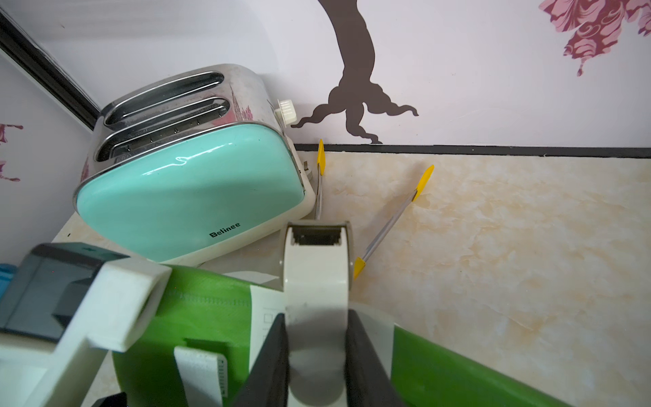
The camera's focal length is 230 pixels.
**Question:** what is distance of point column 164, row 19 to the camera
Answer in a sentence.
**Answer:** The distance from the camera to point column 164, row 19 is 36.7 cm.

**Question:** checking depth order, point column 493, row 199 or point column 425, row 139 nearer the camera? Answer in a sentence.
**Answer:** Of point column 493, row 199 and point column 425, row 139, the shallower in depth is point column 493, row 199.

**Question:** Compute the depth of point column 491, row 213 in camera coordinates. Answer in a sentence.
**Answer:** From the viewpoint of this photo, point column 491, row 213 is 36.8 cm away.

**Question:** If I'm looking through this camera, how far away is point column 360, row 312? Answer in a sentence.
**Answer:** Point column 360, row 312 lies at roughly 11.0 cm from the camera.

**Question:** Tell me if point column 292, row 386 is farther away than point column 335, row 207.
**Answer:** no

